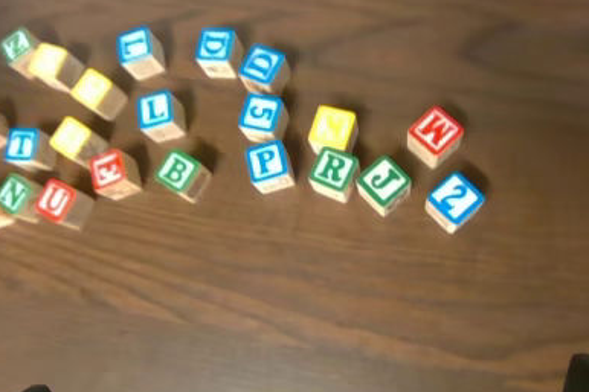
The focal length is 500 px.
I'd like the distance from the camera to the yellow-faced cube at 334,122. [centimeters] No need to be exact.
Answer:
Approximately 38 centimeters.
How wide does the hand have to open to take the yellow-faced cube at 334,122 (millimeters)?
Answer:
Just about 35 millimeters.
